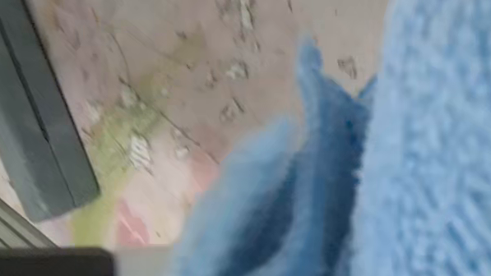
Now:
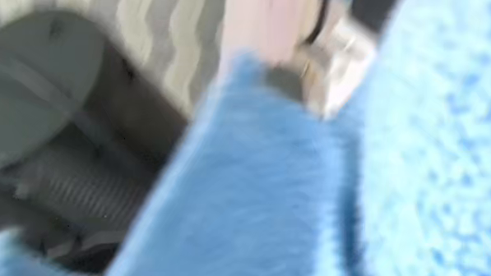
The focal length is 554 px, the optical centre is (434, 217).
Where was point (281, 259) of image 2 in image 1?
moved
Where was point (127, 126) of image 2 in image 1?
moved
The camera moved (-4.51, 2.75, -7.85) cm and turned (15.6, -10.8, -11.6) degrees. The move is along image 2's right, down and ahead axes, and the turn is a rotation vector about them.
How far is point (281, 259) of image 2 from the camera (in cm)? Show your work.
In image 1: it moved, so can't triangulate
Estimated depth ~ 7.4 cm
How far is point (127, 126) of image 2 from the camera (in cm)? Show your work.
In image 1: it moved, so can't triangulate
Estimated depth ~ 18.3 cm
